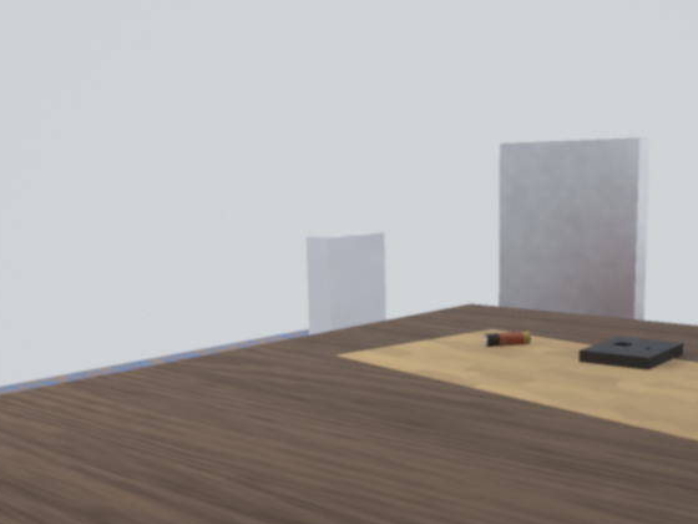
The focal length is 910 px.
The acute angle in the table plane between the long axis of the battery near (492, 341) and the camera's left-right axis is 10 degrees.
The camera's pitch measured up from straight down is 85 degrees.
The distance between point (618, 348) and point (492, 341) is 14.2 centimeters.
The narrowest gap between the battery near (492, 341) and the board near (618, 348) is 8.4 centimeters.
